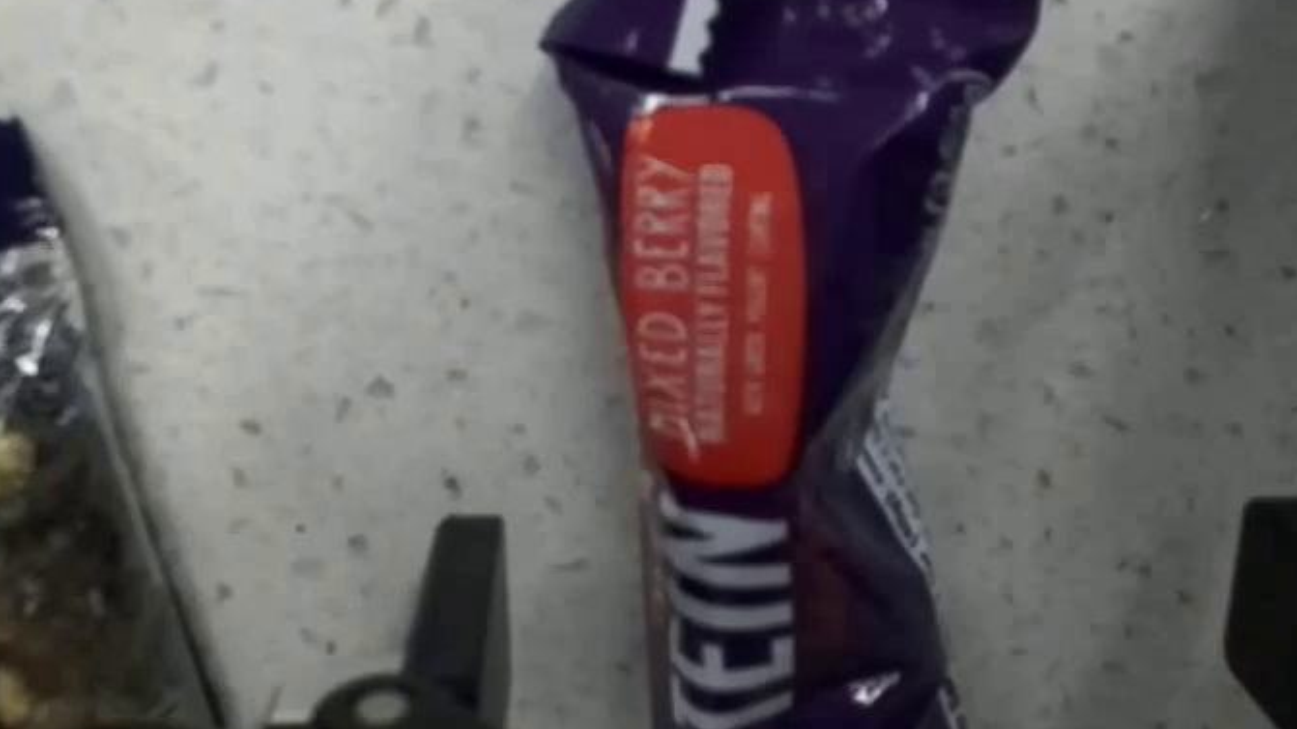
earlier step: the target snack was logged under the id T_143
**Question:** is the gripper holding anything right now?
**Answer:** no, nothing between the jaws

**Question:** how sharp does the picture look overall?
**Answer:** a bit blurry and soft

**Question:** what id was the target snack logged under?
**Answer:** the target snack was logged under T_143.

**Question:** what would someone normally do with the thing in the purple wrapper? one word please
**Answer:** eat

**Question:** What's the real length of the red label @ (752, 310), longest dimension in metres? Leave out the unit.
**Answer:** 0.037

